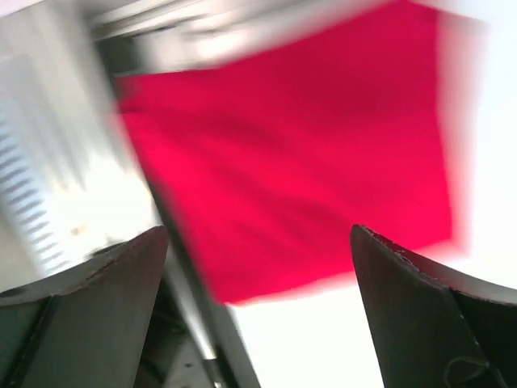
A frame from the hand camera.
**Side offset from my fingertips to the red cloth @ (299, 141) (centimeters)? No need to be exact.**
right by 3 centimetres

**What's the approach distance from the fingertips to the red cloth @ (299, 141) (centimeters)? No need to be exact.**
12 centimetres

